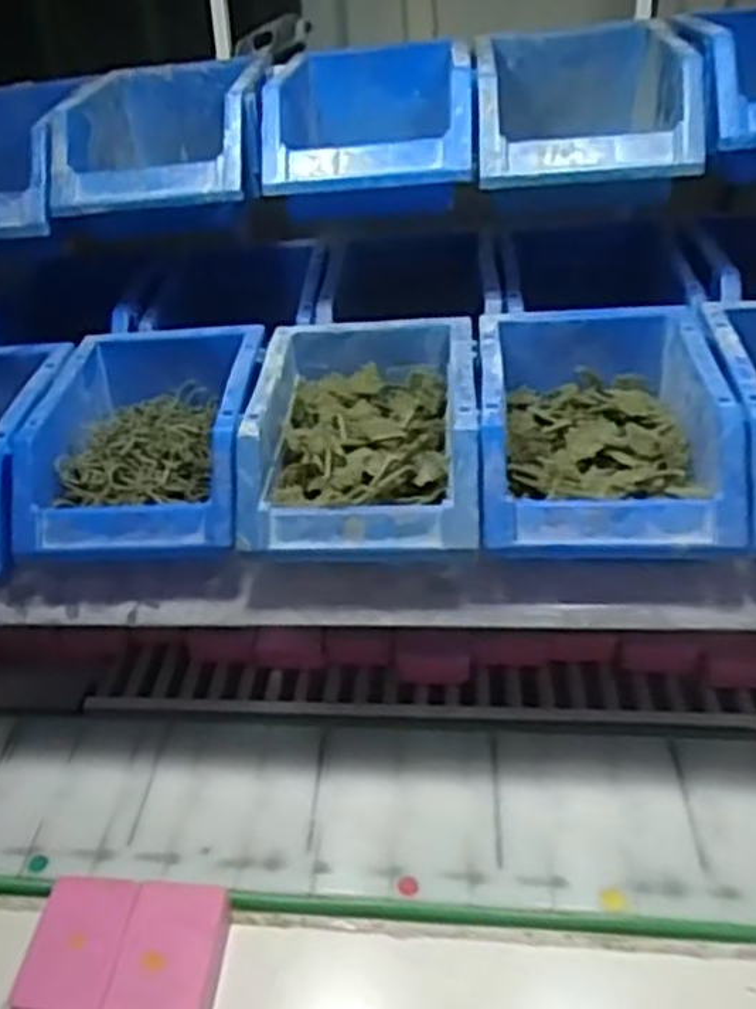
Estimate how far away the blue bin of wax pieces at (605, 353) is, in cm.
52.0
